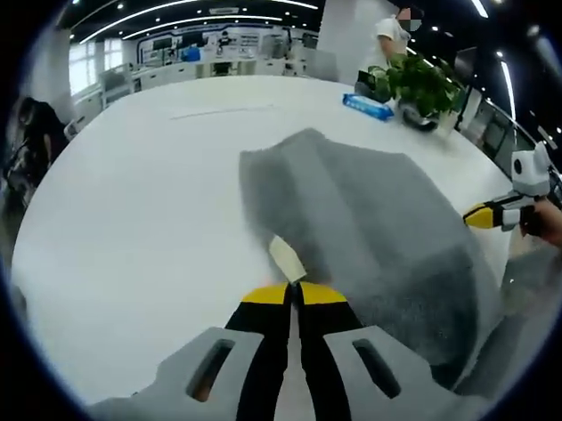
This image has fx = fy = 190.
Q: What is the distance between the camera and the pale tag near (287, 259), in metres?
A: That's 0.138 metres.
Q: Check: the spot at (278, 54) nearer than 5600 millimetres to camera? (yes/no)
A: yes
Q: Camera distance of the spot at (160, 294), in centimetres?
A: I'd estimate 11.9 centimetres.
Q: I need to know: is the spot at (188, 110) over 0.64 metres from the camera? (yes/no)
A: no
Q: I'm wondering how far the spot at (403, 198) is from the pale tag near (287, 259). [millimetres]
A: roughly 181 millimetres
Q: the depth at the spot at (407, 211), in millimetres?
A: I'd estimate 193 millimetres.
